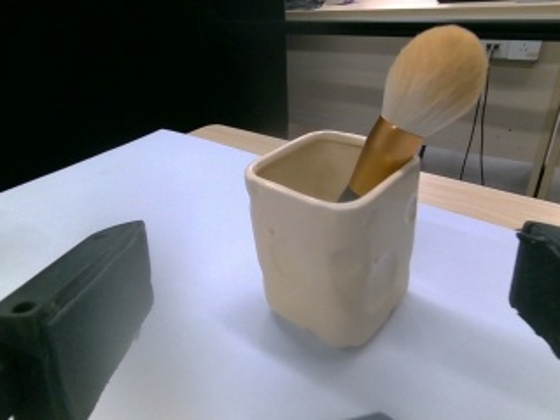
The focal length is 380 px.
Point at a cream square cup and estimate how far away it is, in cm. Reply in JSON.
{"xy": [335, 247], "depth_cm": 18.8}
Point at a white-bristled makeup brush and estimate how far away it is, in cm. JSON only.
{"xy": [434, 81], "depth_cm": 17.4}
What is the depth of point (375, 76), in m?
1.479
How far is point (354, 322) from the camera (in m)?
0.218
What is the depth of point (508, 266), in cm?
28.7
